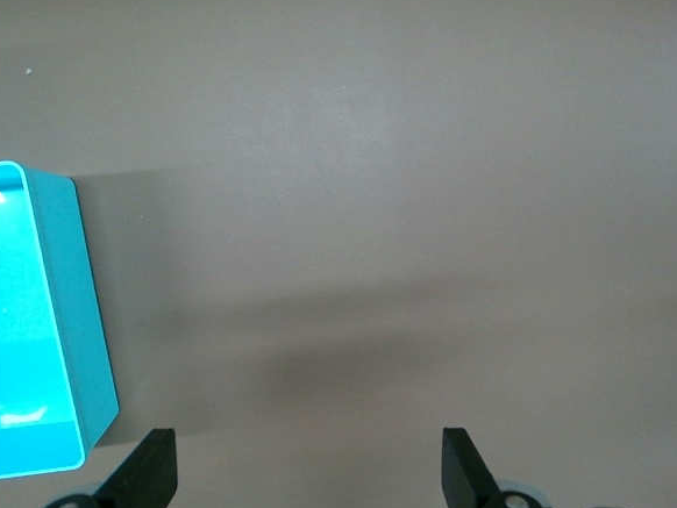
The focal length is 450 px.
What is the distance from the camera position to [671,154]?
53.4 centimetres

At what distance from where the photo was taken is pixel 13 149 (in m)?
0.523

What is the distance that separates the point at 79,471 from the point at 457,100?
66.6 cm

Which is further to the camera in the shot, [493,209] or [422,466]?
[422,466]

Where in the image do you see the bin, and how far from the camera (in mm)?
(75, 320), 484 mm

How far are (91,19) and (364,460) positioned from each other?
0.620 m

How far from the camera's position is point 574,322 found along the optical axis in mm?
560

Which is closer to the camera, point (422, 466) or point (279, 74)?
point (279, 74)

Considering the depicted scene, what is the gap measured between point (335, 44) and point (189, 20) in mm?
165

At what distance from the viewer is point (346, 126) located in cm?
52.4

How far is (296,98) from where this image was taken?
0.520 metres

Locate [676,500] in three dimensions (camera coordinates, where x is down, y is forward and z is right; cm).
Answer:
(33.3, 59.5, 45.7)

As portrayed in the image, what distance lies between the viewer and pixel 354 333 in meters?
0.558

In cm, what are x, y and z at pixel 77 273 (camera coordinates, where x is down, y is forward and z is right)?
(2.2, 50.4, -29.4)

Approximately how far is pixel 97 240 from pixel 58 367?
173 millimetres

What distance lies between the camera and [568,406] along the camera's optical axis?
0.575m

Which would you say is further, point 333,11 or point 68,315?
point 333,11

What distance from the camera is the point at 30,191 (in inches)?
16.95
